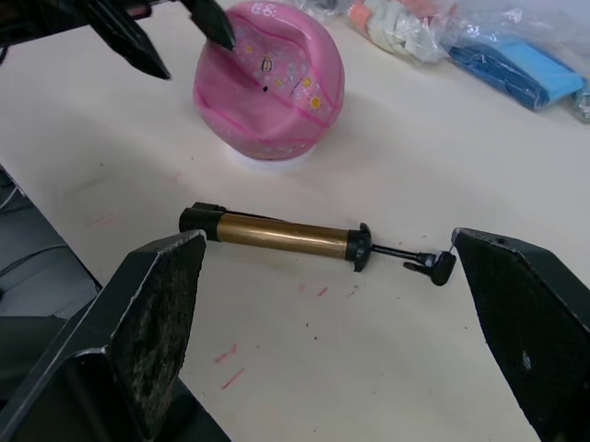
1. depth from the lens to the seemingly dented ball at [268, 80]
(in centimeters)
39.2
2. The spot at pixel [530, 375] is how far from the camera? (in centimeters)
7.0
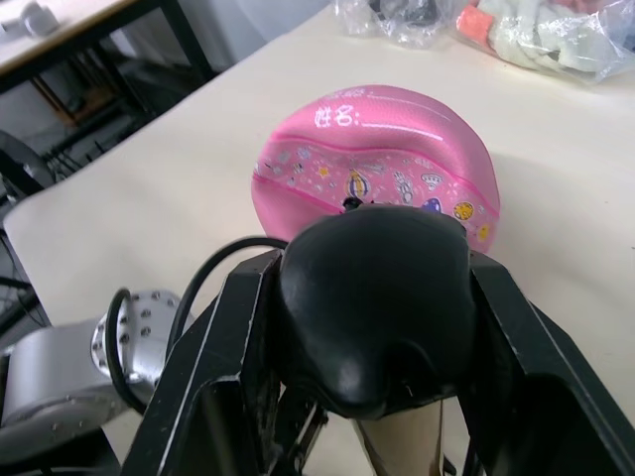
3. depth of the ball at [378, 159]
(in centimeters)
25.8
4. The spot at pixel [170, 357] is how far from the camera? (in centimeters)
6.0
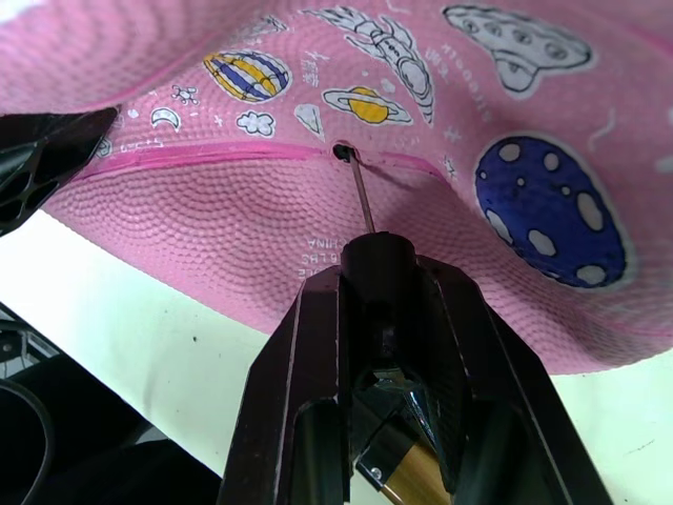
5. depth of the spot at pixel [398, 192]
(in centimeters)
10.9
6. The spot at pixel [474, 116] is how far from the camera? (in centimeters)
6.7
